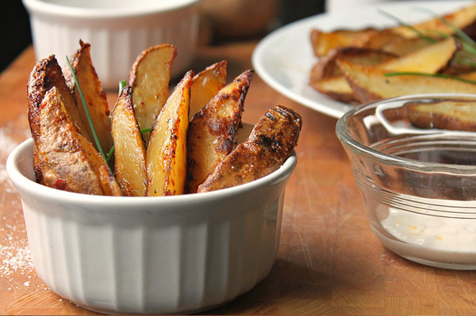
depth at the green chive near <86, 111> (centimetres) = 35
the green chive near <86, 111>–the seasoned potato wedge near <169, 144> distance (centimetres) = 4
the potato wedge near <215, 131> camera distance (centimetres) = 34
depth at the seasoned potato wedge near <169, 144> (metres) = 0.33
